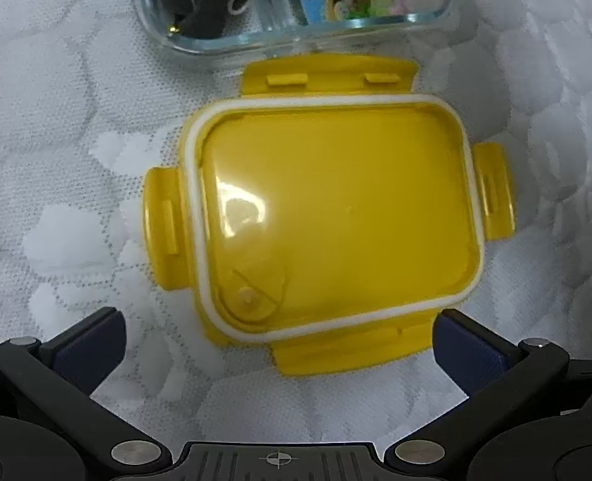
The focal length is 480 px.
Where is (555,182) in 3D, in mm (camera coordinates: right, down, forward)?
(215, -43, 356)

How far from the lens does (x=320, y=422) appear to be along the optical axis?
29.2cm

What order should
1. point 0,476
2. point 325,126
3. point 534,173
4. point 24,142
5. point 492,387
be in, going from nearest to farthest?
point 0,476 < point 492,387 < point 24,142 < point 325,126 < point 534,173

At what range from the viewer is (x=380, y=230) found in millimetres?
304

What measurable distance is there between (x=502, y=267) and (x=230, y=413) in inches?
8.53

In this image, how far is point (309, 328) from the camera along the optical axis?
0.284 m

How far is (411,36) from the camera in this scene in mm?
323

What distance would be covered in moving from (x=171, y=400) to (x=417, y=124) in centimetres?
23.7

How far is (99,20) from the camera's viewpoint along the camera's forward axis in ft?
0.855

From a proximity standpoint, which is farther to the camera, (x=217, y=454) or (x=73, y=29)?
(x=73, y=29)

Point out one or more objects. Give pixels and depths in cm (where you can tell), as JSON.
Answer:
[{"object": "clear glass container", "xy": [148, 16]}, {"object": "yellow lid", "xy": [335, 216], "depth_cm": 29.6}]

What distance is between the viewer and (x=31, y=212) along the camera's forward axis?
0.246 metres

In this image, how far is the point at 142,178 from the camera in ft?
0.873

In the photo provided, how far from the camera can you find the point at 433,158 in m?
0.318

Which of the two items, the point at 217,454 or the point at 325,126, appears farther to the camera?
the point at 325,126

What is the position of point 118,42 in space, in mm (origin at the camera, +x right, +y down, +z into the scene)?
(-108, -120, 264)

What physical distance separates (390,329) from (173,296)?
135 mm

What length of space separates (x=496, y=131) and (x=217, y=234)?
0.732 ft
